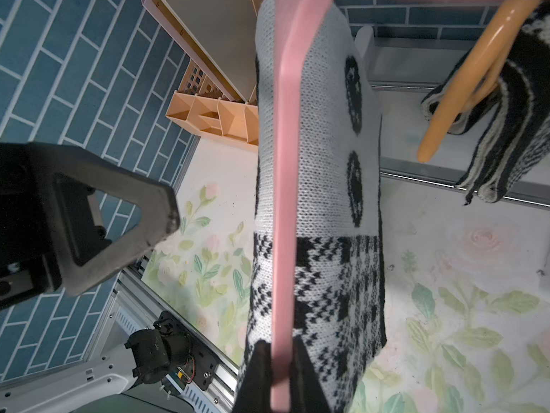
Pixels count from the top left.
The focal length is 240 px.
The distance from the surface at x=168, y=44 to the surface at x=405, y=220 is 66.4 cm.
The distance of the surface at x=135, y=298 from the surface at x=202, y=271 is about 22.7 cm.
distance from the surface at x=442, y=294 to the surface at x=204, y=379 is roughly 48.1 cm
